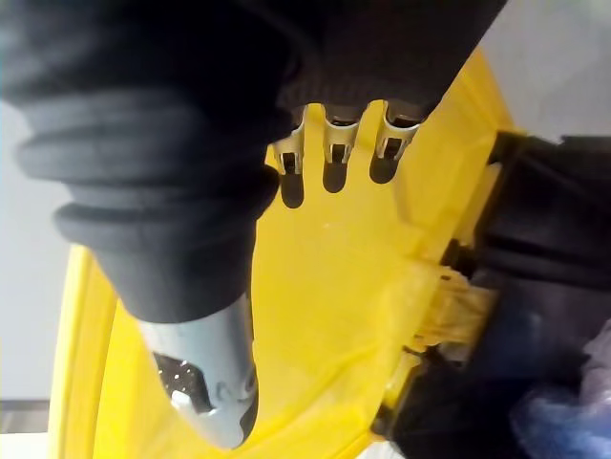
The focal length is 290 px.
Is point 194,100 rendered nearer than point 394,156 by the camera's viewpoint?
Yes

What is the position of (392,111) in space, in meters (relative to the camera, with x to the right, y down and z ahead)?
(0.035, -0.046, 0.105)

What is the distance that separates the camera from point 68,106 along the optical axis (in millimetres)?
43

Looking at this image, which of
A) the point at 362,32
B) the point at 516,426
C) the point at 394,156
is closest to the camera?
the point at 362,32

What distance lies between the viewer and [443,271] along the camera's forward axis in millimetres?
332

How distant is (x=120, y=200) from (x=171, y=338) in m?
0.031

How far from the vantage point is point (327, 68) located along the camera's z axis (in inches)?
2.53

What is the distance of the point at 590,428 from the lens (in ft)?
1.101

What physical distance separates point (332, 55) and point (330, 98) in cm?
1.5

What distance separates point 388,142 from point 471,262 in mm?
267

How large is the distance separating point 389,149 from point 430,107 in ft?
0.136

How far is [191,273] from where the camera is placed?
57 millimetres

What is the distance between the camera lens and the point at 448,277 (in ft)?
1.095

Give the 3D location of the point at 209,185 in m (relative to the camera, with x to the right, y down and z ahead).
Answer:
(-0.015, -0.010, 0.051)

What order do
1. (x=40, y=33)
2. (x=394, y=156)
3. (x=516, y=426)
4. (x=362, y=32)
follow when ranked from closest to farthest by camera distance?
(x=40, y=33)
(x=362, y=32)
(x=394, y=156)
(x=516, y=426)

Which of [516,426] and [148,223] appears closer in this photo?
[148,223]

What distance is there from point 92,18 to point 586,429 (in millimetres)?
549

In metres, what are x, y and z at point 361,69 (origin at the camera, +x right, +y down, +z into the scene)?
(0.015, -0.039, 0.067)

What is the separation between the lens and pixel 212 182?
2.00 inches

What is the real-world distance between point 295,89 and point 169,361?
6.8cm

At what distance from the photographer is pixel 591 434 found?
1.087ft

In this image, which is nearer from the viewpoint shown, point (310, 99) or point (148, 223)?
point (148, 223)

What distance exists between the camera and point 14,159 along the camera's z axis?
17.2 cm
